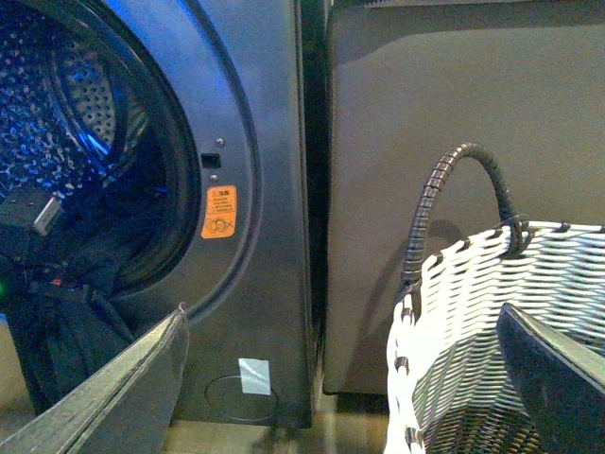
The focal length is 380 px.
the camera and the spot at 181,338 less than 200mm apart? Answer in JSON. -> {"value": true}
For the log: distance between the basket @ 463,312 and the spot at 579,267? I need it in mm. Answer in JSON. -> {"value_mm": 114}
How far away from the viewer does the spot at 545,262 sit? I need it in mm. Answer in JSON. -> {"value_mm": 338}
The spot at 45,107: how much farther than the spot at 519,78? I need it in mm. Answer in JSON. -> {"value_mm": 372}
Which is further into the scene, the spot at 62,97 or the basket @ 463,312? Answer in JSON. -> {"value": "spot at 62,97"}
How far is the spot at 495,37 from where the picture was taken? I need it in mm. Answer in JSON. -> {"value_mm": 305}
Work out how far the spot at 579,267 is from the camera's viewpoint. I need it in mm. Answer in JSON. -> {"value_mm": 340}
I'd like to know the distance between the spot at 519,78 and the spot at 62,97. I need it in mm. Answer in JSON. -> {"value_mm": 707}
